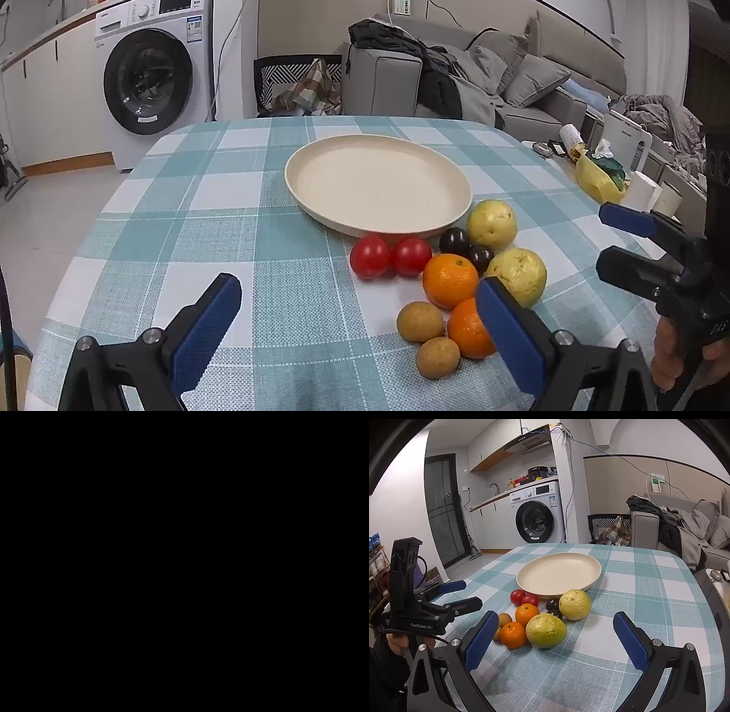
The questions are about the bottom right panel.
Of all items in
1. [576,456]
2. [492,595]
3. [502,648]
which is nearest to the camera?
[502,648]

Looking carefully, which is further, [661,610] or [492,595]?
[492,595]

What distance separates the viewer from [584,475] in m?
1.264

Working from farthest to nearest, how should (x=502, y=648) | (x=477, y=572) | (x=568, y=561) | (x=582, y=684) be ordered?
(x=477, y=572) → (x=568, y=561) → (x=502, y=648) → (x=582, y=684)

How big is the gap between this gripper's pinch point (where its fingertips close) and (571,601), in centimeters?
6.5

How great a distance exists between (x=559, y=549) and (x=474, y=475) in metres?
2.599

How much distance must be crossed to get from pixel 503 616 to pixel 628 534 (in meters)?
1.584

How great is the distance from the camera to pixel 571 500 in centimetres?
111.7

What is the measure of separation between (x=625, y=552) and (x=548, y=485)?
106.4 centimetres

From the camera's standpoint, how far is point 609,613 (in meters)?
0.212

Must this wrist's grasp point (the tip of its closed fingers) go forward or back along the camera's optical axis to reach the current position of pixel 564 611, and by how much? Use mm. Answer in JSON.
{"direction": "forward", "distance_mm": 65}

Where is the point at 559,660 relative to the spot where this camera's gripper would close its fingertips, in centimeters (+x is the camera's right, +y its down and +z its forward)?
(0.3, 7.4, 2.6)

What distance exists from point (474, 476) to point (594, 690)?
9.730 feet

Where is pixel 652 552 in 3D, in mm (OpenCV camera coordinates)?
(330, -78, 386)

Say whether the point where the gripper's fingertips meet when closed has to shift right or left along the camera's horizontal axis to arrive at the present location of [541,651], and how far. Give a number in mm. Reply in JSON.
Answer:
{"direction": "left", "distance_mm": 22}

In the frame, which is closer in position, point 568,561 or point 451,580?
point 568,561

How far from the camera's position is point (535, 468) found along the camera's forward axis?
1.309m

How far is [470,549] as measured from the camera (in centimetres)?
212.8

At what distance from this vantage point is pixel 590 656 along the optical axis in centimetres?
15.4

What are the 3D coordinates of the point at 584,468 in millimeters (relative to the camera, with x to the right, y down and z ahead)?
(339, -1281, 1263)

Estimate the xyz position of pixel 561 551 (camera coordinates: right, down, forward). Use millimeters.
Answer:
(19, -84, 491)

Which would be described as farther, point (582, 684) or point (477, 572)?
point (477, 572)

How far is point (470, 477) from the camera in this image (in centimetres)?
166.3

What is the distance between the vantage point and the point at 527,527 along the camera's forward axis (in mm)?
1465

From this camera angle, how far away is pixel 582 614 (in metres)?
0.191

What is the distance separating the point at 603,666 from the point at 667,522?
3.289ft

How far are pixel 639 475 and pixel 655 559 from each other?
1403 millimetres
